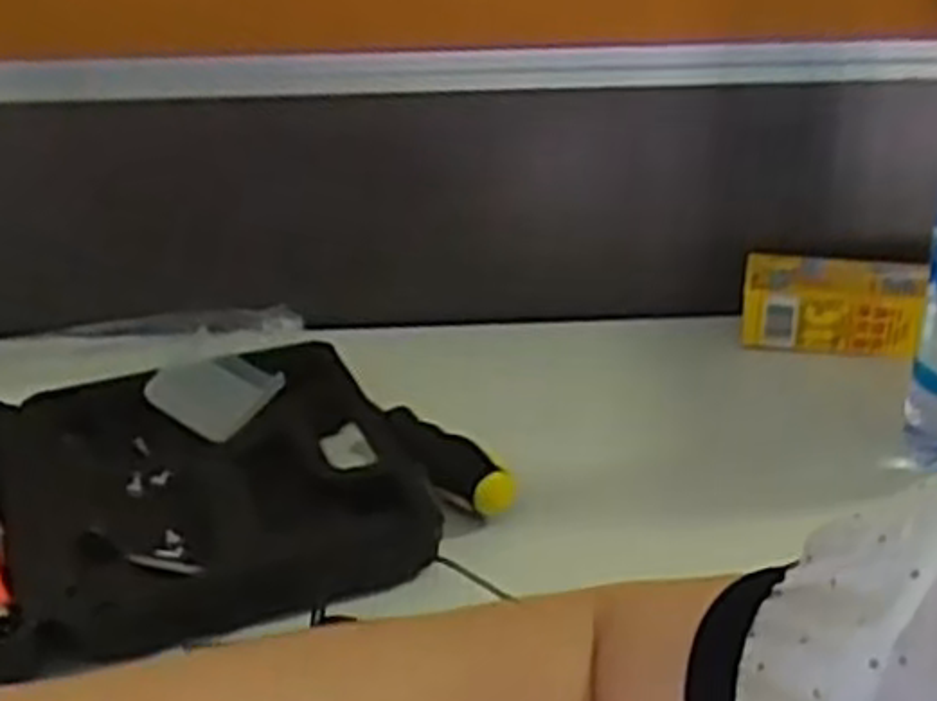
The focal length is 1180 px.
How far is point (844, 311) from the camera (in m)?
0.690
